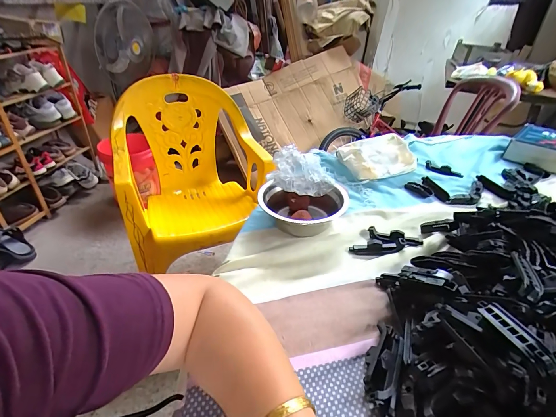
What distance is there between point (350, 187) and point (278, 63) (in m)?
2.218

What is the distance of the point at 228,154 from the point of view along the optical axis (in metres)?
2.431

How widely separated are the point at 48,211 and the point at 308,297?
82.31 inches

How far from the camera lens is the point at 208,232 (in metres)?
1.143

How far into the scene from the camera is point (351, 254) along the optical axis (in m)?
0.433

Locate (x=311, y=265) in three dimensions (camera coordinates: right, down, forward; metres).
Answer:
(0.046, 0.078, 0.413)

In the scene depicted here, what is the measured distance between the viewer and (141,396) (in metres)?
1.005

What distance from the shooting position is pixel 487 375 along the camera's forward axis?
251 mm

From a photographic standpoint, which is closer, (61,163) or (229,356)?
(229,356)

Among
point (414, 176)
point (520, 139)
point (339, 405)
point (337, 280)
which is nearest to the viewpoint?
point (339, 405)

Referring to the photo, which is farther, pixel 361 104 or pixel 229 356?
pixel 361 104

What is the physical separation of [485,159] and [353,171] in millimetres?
338

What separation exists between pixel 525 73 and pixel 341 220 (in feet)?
6.101

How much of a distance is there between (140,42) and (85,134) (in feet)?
2.814

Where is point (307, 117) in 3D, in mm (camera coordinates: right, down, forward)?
(215, -658, 2212)

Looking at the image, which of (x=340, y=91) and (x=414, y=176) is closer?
(x=414, y=176)

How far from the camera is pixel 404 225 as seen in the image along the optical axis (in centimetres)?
48.8

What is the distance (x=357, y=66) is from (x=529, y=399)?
8.642 feet

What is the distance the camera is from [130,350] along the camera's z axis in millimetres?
224

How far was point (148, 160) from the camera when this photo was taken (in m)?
1.859

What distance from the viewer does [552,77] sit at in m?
1.658

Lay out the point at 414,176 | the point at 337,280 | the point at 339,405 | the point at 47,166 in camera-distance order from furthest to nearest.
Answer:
the point at 47,166 → the point at 414,176 → the point at 337,280 → the point at 339,405

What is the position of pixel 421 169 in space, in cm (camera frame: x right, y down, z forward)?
(30.4, -8.2, 64.6)
